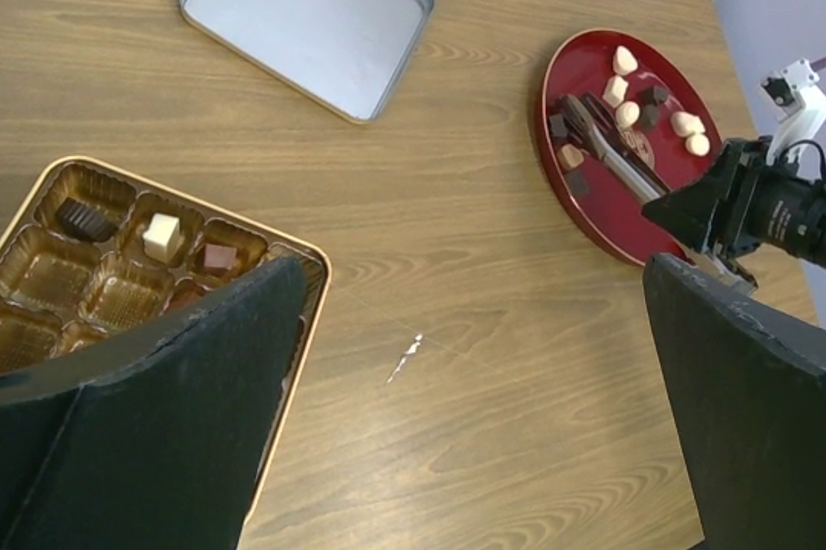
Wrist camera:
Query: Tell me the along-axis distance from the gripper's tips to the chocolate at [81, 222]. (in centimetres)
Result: Around 14.1 cm forward.
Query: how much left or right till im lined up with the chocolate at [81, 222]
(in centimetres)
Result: Approximately 24.2 cm left.
